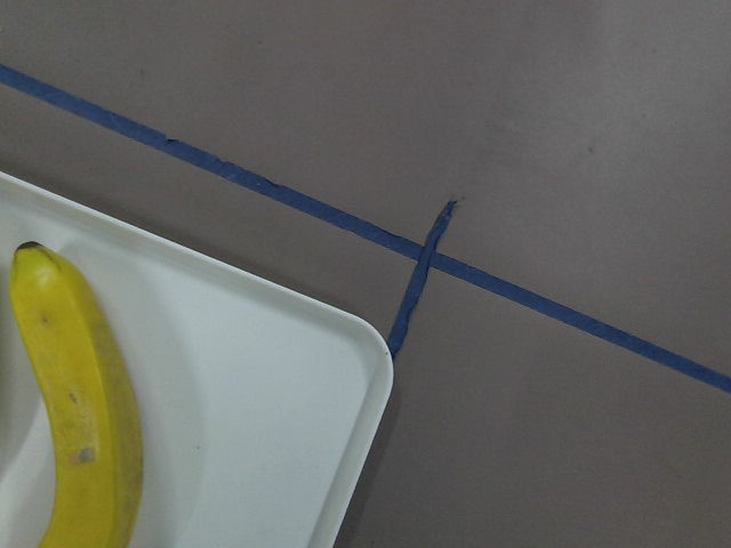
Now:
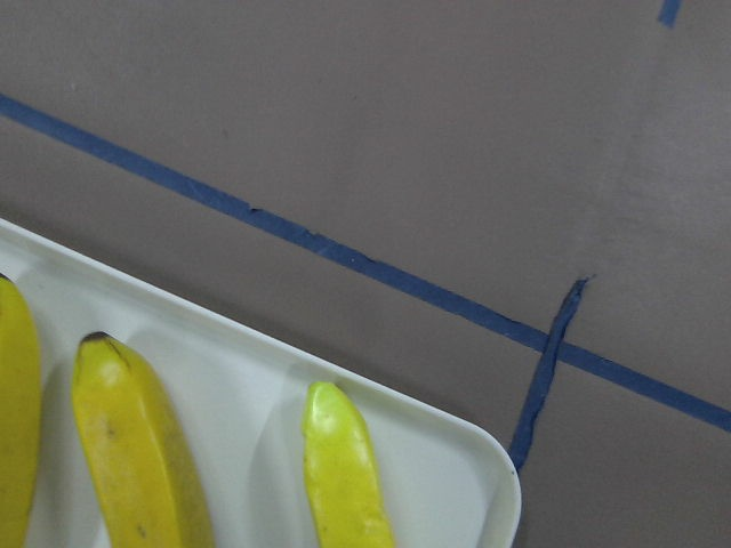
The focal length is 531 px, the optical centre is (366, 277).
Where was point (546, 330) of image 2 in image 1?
[421, 242]
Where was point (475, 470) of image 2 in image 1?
[359, 354]
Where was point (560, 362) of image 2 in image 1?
[432, 268]
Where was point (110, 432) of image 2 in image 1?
[44, 320]
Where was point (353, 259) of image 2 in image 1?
[258, 183]
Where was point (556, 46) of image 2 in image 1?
out of view
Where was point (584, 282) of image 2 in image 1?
[454, 203]
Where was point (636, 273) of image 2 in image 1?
[498, 196]
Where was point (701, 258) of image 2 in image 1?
[553, 184]
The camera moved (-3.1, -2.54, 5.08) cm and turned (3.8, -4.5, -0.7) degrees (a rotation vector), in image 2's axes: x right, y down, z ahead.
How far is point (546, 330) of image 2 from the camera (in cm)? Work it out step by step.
Same point in image 1: (421, 242)
Lens distortion: small
With the camera's turn undone = (421, 242) rotated by (-3.8, 4.5, 0.7) degrees = (464, 278)
Disparity in x = 464 - 546 = -82 px
Pixels from centre = 464 - 366 = 98 px
Depth = (focal length × move right - pixels from centre × move ahead) / disparity = (531 × (-3.1) - 98 × 5.08) / (-82) = (-1646.1 - 497.84) / (-82) = -2143.94 / (-82) = 26.1 cm
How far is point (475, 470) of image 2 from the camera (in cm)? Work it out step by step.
Same point in image 1: (359, 354)
Lens distortion: small
With the camera's turn undone = (359, 354) rotated by (-3.8, 4.5, 0.7) degrees = (400, 391)
Disparity in y = 391 - 470 = -79 px
Pixels from centre = 391 - 277 = 114 px
Depth = (focal length × move down - pixels from centre × move ahead) / disparity = (531 × (-2.54) - 114 × 5.08) / (-79) = (-1348.74 - 579.12) / (-79) = -1927.86 / (-79) = 24.4 cm
